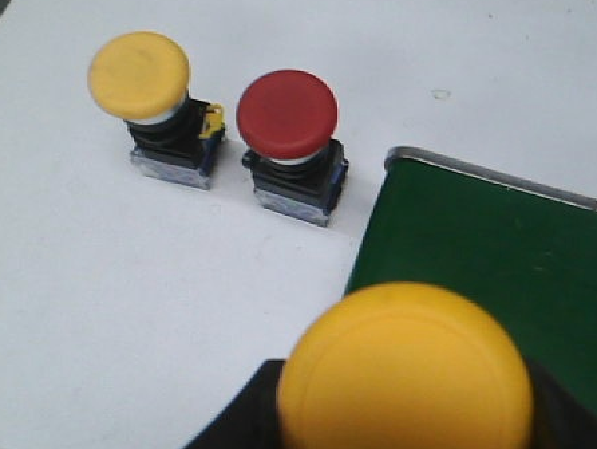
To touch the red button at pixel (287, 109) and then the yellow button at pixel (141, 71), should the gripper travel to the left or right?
Left.
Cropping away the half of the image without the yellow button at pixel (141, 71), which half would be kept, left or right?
Left.
